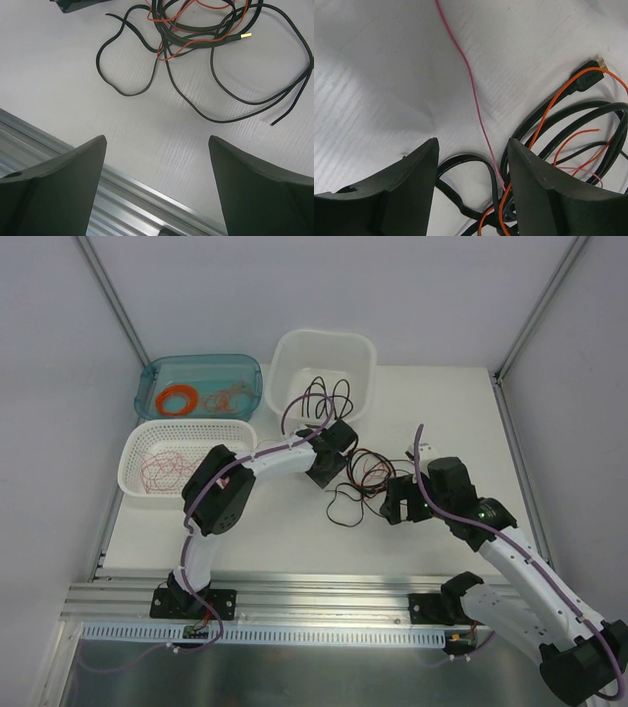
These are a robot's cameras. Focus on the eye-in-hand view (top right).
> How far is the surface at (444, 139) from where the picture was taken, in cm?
approx. 16.4 centimetres
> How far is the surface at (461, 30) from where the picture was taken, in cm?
approx. 13.2 centimetres
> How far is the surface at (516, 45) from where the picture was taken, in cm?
approx. 14.8 centimetres
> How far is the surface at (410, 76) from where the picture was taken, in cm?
approx. 13.5 centimetres
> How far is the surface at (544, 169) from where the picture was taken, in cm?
approx. 9.2 centimetres
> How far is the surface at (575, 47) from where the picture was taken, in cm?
approx. 16.4 centimetres
